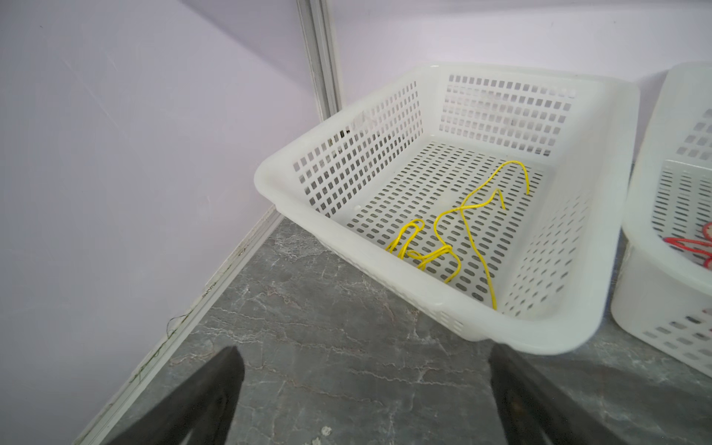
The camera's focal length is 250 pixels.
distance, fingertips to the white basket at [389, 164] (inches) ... 12.5
